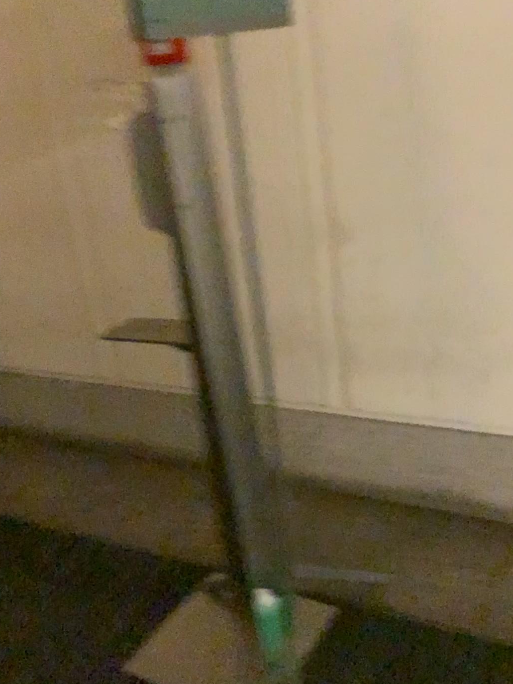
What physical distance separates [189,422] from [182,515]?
401 mm

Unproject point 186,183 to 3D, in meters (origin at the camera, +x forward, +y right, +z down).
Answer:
(1.56, -0.14, -0.31)

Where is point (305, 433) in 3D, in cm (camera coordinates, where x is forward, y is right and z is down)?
(258, 16, 30)

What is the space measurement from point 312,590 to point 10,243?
1.74 meters

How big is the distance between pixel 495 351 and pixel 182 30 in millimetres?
1228

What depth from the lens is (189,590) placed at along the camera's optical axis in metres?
2.19

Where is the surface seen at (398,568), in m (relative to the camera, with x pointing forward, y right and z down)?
(2.15, 0.39, 0.62)

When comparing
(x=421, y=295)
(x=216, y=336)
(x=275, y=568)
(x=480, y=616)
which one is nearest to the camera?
(x=216, y=336)

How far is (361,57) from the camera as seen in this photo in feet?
6.61

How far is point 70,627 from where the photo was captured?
2.11 metres

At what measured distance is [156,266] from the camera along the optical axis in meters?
2.63

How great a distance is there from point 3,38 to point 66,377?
4.11ft

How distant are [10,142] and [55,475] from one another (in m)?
1.20

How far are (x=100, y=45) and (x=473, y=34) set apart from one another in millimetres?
1166

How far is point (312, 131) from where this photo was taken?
85.0 inches

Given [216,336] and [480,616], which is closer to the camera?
[216,336]

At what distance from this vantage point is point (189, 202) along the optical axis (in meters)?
1.55

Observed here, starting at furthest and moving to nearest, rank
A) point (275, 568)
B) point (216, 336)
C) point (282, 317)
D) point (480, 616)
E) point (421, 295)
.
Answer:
1. point (282, 317)
2. point (421, 295)
3. point (480, 616)
4. point (275, 568)
5. point (216, 336)

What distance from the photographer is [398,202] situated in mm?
2111

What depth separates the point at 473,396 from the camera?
2.21 m

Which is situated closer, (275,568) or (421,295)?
(275,568)

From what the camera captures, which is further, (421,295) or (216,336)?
(421,295)

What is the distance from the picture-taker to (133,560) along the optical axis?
7.72 feet
